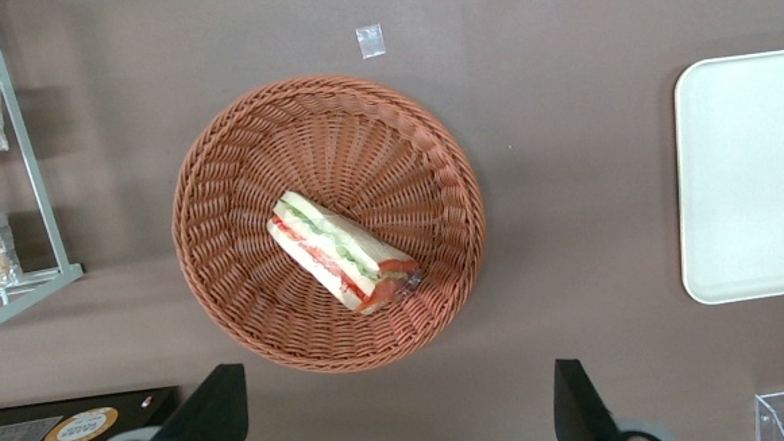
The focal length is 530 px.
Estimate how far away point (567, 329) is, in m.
0.585
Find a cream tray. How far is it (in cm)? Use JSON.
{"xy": [769, 171], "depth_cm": 55.5}
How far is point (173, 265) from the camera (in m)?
0.559
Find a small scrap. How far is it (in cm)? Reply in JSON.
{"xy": [371, 42], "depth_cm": 52.3}
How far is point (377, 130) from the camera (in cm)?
52.6
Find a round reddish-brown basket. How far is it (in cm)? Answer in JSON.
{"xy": [217, 293], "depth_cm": 51.7}
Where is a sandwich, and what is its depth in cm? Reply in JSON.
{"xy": [344, 252], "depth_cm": 45.6}
